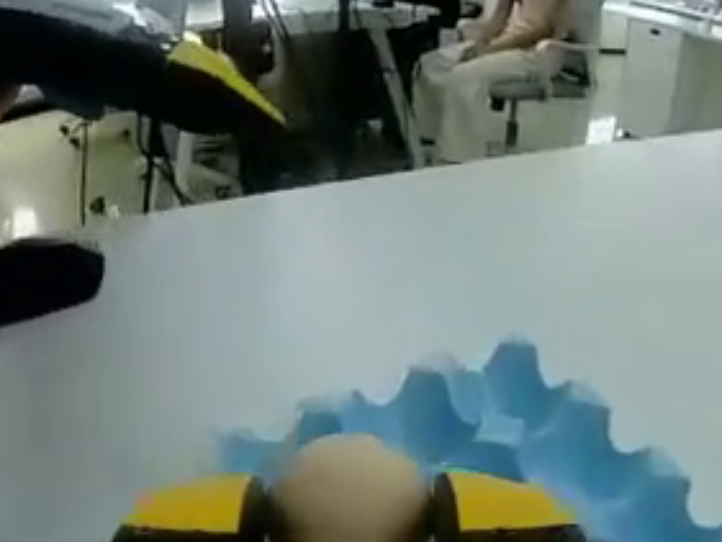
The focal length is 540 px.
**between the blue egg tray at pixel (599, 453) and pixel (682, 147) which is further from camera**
Pixel (682, 147) is further.

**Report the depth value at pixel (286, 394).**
It's roughly 25.2 centimeters from the lens.

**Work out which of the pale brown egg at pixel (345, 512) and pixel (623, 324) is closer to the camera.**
The pale brown egg at pixel (345, 512) is nearer.

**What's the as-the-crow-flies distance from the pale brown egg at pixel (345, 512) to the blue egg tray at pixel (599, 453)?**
Approximately 13.4 centimeters.

